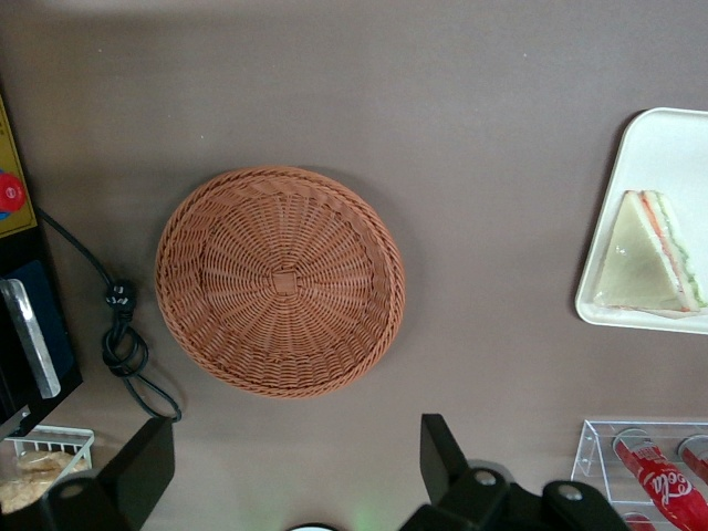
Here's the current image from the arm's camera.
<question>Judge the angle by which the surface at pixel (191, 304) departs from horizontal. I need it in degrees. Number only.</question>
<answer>57</answer>
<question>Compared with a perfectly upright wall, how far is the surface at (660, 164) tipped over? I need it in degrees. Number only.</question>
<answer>90</answer>
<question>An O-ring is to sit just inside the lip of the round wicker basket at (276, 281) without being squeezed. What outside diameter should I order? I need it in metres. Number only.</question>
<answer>0.273</answer>
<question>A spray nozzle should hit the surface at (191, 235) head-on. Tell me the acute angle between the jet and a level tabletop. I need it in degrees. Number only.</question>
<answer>29</answer>
